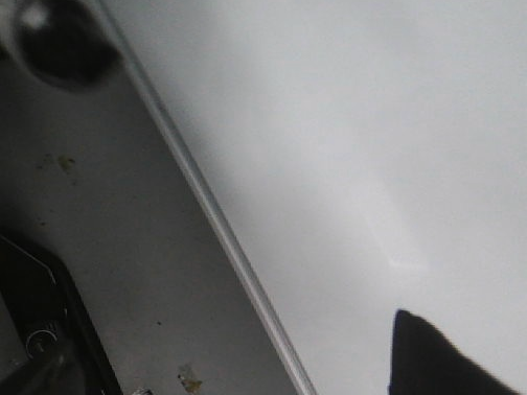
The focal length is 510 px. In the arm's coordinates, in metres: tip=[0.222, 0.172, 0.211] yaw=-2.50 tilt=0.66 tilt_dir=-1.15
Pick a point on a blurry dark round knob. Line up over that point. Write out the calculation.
Blurry dark round knob: at (61, 36)
Spot straight below the gripper: (165, 383)
Gap right in the picture ≈ -0.039 m
Gap up in the picture ≈ 0.063 m
Picture right, in the arm's axes = (cos(yaw), sin(yaw)) = (cos(-2.50), sin(-2.50)) = (-0.801, -0.598)
Picture up, in the arm's axes = (-sin(yaw), cos(yaw)) = (0.598, -0.801)
Move = gap right × picture right + gap up × picture up = -0.039 × (-0.801, -0.598) + 0.063 × (0.598, -0.801) = (0.069, -0.027) m
Target = tip + move = (0.222, 0.172) + (0.069, -0.027) = (0.291, 0.145) m
Distance to move = √(0.069² + (-0.027)²) = 0.074 m
Lined up before moving (within 0.02 m)? 0.074 ≥ 0.02, so no
